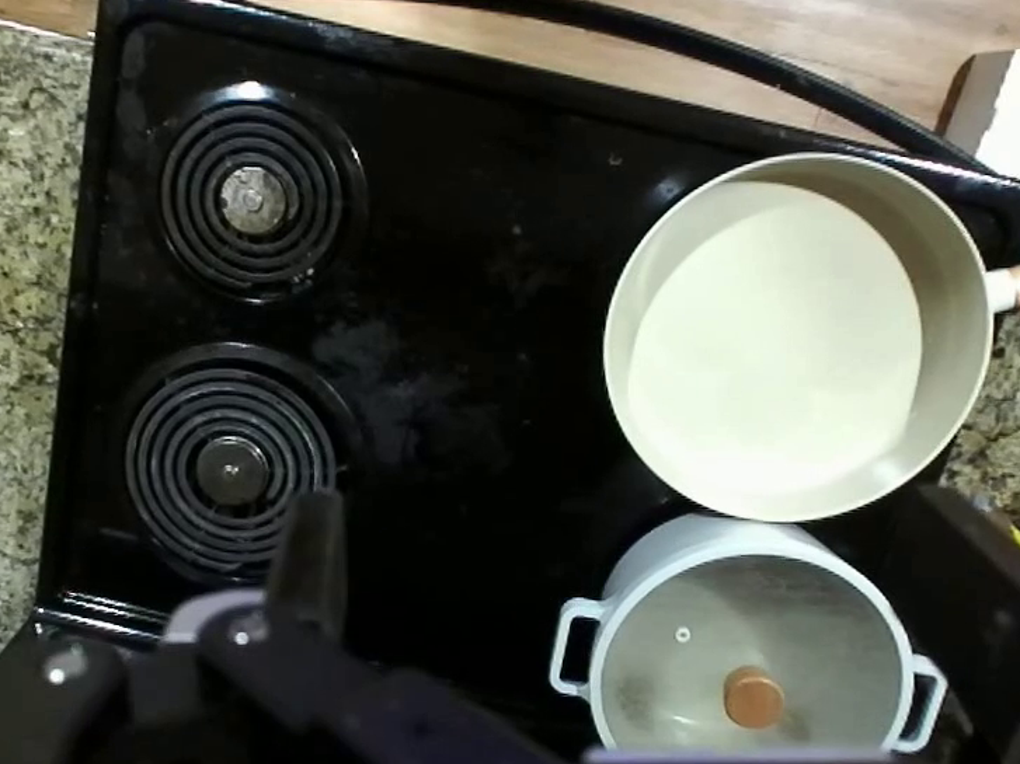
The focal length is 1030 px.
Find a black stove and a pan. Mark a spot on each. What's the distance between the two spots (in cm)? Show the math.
Black stove: pixel (441, 346), depth ≈ 72.1 cm
Pan: pixel (779, 346), depth ≈ 69.2 cm
Gap in the image plane ≈ 22.7 cm
Depth gap = 72.1 - 69.2 = 2.9 cm
Distance = √(gap in the image plane² + depth gap²) = √(22.7² + 2.9²) = 22.9 cm
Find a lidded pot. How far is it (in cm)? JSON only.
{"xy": [721, 628], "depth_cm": 78.3}
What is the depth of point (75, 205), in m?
0.734
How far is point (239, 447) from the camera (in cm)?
74.2
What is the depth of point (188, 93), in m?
0.667
